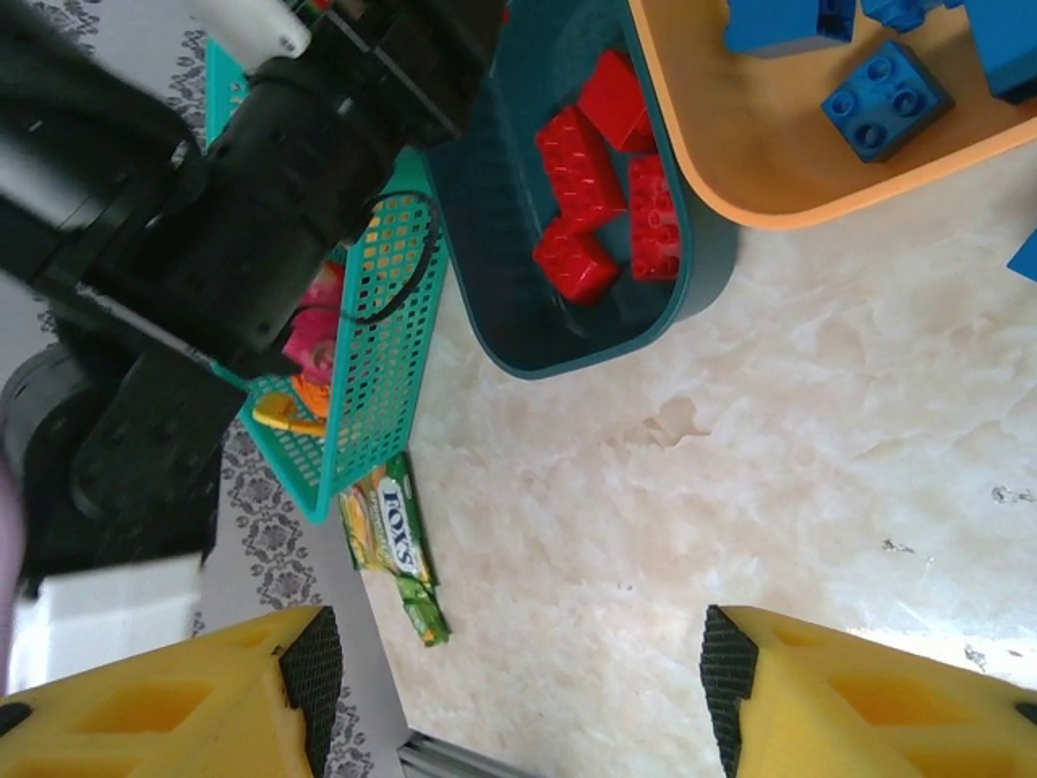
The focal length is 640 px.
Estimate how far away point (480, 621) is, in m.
0.584
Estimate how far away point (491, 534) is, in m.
0.540
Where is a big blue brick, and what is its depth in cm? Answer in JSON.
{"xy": [1013, 65], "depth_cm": 20.2}
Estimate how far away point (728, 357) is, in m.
0.339
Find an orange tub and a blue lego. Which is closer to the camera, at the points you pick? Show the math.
Orange tub: at (762, 154), depth ~ 28.8 cm
Blue lego: at (891, 98), depth ~ 23.6 cm
Depths: 23.6 < 28.8
Closer: blue lego
